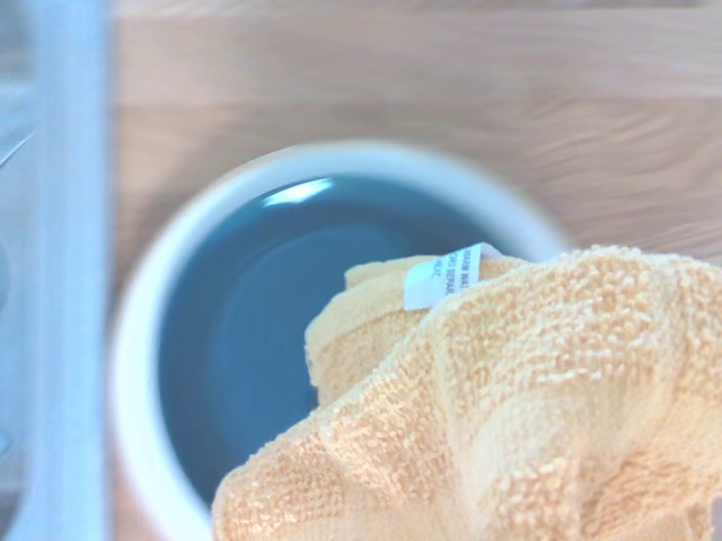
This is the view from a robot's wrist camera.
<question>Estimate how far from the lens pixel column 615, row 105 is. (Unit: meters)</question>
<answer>Around 0.375 m.</answer>
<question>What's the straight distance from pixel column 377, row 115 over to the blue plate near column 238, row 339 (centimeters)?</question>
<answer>About 14.6 cm, straight-line.</answer>
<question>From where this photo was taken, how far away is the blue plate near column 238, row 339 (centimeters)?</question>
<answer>Depth: 36.3 cm.</answer>
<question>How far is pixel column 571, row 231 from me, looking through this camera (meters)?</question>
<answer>Maybe 0.372 m.</answer>
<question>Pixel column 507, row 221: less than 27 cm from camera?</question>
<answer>No</answer>
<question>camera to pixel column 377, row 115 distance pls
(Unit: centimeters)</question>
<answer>Looks like 37.8 cm.</answer>
